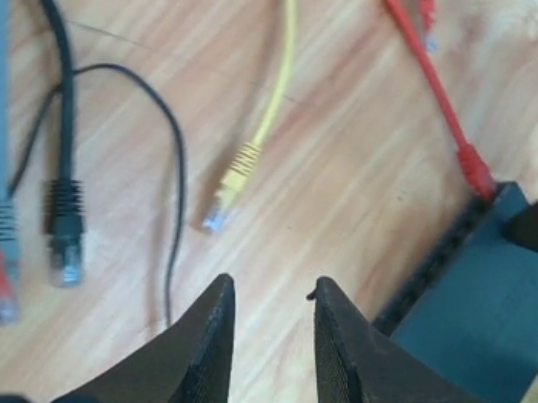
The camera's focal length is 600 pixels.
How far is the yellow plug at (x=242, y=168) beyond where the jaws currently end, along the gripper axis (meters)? 0.121 m
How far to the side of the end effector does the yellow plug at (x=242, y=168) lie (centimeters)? 1.6 cm left
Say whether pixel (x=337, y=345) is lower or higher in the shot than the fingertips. lower
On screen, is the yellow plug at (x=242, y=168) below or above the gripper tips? above
